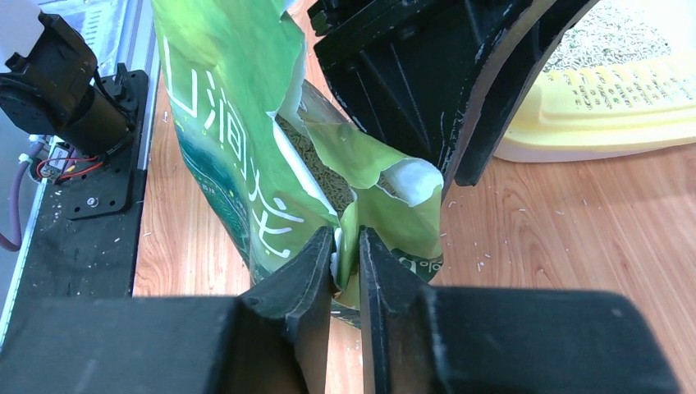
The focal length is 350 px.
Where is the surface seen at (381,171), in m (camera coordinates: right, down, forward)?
(0.013, -0.008, 0.126)

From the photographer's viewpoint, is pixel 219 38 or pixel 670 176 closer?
pixel 219 38

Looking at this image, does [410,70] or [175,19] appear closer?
[410,70]

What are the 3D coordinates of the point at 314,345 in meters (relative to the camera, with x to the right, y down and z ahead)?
(-0.007, 0.034, 0.080)

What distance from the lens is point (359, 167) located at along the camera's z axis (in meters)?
0.129

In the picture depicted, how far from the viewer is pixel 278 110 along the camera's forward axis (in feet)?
0.428

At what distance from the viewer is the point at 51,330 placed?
33 millimetres

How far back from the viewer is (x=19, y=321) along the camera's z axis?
33.5 centimetres

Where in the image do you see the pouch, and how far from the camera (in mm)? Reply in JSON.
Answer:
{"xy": [246, 123], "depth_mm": 150}

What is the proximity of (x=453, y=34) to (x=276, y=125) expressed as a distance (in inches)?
2.66

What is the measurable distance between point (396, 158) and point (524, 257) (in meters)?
0.236

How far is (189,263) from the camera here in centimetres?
34.4

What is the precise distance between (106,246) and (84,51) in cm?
19.0

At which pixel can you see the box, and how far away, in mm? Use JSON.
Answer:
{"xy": [606, 115], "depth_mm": 250}

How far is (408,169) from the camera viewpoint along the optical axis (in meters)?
0.127

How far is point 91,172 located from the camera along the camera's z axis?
1.287 ft

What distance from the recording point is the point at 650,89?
257 mm

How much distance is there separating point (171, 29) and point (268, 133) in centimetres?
7.5

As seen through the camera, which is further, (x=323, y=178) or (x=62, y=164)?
(x=62, y=164)
